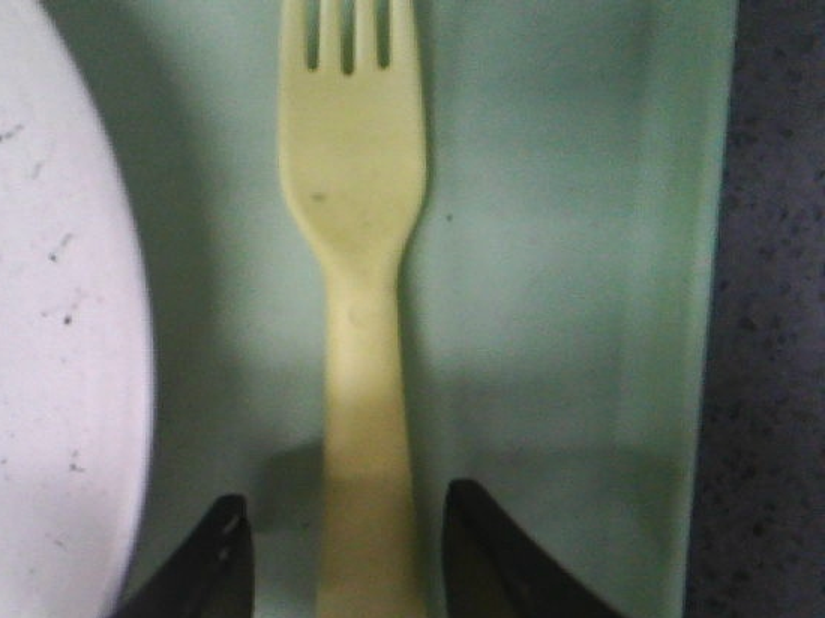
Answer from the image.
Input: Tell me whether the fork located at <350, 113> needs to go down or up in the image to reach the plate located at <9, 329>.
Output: down
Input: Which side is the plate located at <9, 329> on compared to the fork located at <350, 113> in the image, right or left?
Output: left
